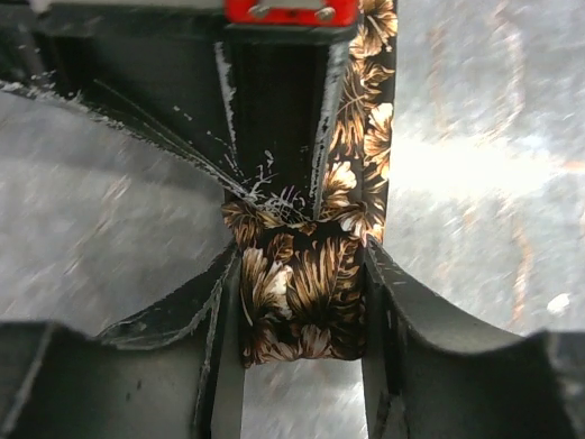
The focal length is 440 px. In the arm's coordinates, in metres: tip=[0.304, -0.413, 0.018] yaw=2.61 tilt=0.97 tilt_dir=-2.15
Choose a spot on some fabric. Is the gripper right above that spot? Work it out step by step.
Fabric: pixel (301, 277)
Spot straight below the gripper: (306, 245)
Offset right in the picture: about -0.003 m
Offset up in the picture: about -0.008 m
Picture right, in the arm's axes = (cos(yaw), sin(yaw)) = (cos(2.61), sin(2.61)) = (-0.862, 0.507)
Picture up, in the arm's axes = (-sin(yaw), cos(yaw)) = (-0.507, -0.862)
Move = offset right * picture right + offset up * picture up = -0.003 * (-0.862, 0.507) + (-0.008) * (-0.507, -0.862) = (0.007, 0.005) m
Target = tip + move = (0.304, -0.413) + (0.007, 0.005) = (0.311, -0.408) m
Distance to move = sqrt(0.007^2 + 0.005^2) = 0.009 m
Lined up (within 0.02 m)? 0.009 < 0.02, so yes
